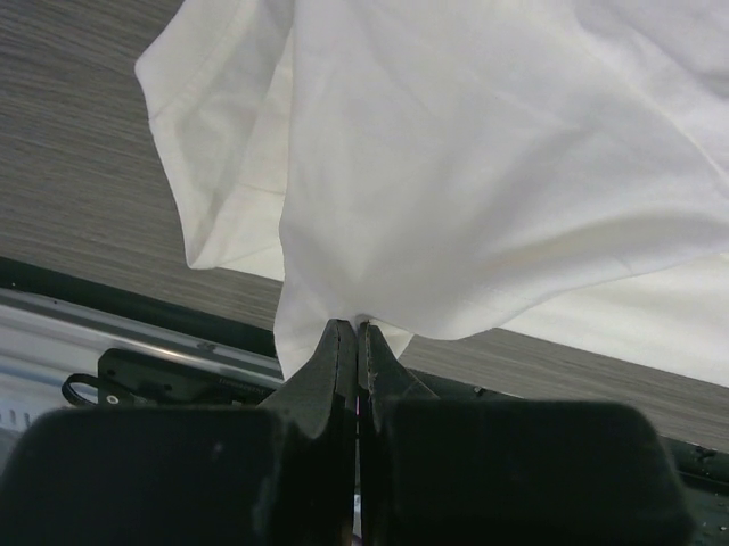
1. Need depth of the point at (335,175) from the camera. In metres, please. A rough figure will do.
0.24 m
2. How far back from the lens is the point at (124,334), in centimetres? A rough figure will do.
30 cm
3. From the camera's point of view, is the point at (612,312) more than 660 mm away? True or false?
False
